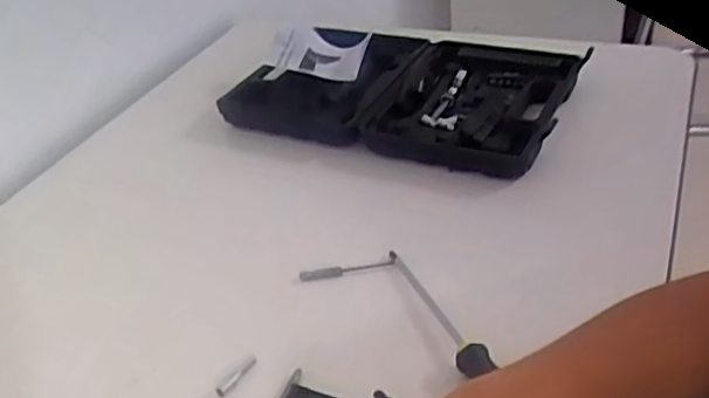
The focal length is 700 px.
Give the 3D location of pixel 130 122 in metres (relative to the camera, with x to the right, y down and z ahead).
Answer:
(-0.231, -0.079, 0.723)

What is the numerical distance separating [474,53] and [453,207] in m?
0.208

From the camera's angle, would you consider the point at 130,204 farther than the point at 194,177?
No

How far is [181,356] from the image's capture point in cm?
48.9

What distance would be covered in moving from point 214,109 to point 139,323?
0.915 ft

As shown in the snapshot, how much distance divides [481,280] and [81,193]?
344 millimetres

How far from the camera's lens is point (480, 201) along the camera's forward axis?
23.64 inches

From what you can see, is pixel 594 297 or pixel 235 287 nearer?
pixel 235 287

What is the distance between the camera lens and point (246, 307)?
0.516 m

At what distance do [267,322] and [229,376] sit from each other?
5.2 cm

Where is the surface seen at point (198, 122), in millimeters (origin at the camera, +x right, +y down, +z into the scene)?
(-162, -79, 728)

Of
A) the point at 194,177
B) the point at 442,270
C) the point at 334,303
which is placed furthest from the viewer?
the point at 194,177

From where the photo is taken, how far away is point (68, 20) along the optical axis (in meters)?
0.847

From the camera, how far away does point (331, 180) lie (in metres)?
0.636

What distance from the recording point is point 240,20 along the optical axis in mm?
765

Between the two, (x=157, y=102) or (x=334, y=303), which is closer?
(x=334, y=303)

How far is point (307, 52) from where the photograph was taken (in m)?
0.754

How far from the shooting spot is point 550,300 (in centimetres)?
61.4

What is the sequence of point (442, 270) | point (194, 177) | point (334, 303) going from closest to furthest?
point (334, 303) → point (442, 270) → point (194, 177)

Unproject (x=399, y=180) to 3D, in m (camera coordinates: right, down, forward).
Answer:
(0.039, -0.016, 0.611)

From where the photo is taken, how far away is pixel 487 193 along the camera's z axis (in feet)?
1.983

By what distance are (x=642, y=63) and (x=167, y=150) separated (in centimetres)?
49.0

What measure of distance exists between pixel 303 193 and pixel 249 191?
5.2 centimetres
